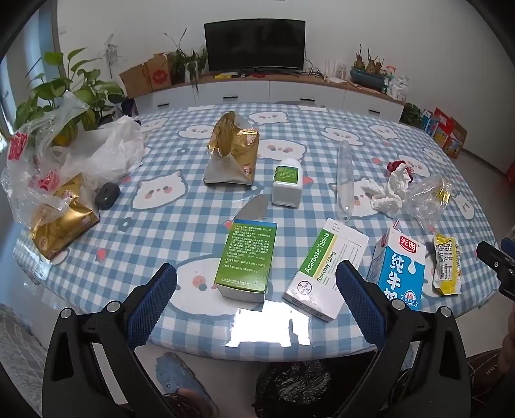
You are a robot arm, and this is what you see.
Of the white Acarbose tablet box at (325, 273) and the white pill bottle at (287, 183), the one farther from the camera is the white pill bottle.
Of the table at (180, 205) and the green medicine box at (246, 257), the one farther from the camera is the table.
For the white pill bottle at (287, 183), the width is 39 millimeters.
